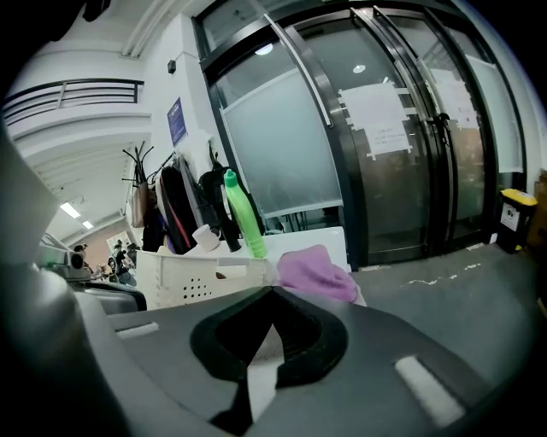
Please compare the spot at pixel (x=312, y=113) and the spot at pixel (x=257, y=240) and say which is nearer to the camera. The spot at pixel (x=257, y=240).
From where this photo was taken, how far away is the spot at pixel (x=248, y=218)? 12 inches.
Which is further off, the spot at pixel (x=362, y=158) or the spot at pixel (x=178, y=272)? The spot at pixel (x=362, y=158).
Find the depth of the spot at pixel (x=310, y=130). 36 inches.
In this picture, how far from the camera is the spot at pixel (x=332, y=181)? 39 inches.
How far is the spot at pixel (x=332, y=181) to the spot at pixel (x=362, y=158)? 12 inches.
